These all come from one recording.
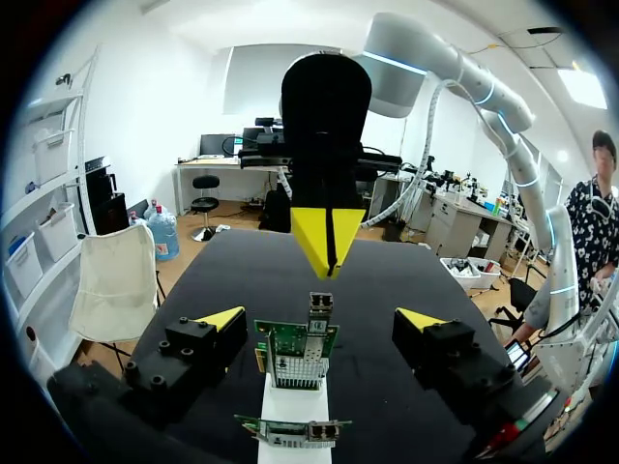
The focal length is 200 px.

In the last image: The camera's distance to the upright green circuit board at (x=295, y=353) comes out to 15.6 cm.
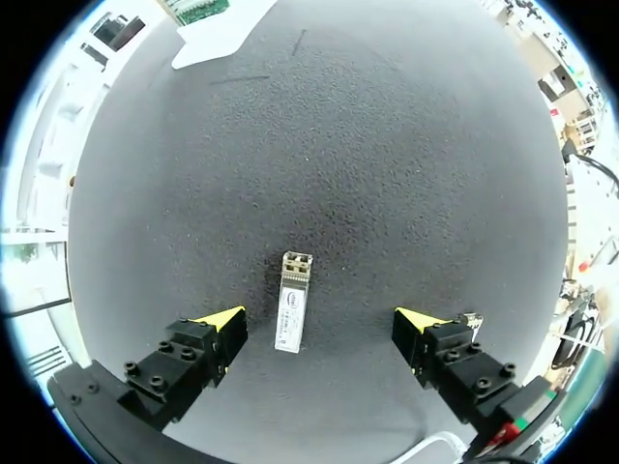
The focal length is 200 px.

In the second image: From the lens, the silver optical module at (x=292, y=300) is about 9.9 cm away.
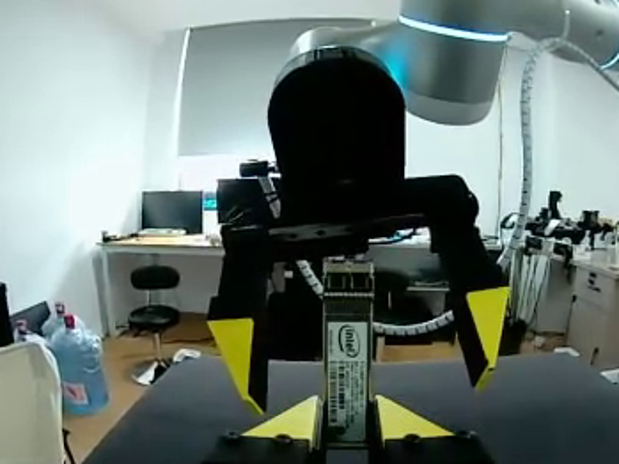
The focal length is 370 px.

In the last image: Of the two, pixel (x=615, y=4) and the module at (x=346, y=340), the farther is pixel (x=615, y=4).
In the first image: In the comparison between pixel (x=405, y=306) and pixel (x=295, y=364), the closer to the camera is pixel (x=295, y=364).
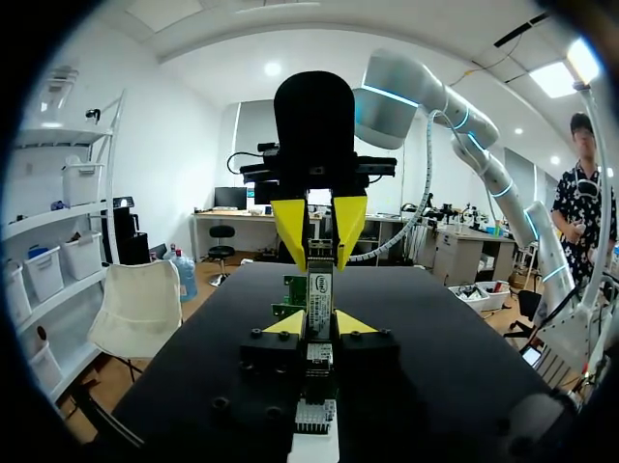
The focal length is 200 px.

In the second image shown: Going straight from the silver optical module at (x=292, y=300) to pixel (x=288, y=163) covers 7.5 cm.
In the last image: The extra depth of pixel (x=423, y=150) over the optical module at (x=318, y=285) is 269.4 cm.
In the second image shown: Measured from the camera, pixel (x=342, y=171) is 10.7 cm away.
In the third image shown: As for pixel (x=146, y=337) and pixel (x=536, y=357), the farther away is pixel (x=146, y=337).
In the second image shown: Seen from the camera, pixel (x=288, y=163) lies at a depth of 10.8 cm.
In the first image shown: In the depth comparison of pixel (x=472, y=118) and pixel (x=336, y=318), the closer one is pixel (x=336, y=318).
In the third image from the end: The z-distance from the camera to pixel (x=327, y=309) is 10.7 cm.
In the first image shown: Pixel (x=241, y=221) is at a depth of 242.0 cm.
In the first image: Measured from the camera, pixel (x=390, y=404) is 19.2 cm away.
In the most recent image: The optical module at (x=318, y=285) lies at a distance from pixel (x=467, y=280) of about 225.7 cm.
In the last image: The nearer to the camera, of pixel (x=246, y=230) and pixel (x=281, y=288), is pixel (x=281, y=288).
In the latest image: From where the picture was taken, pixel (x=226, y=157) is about 293.4 cm away.
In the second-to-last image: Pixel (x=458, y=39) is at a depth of 25.4 cm.
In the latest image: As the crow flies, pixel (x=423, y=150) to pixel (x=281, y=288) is 327.1 cm.
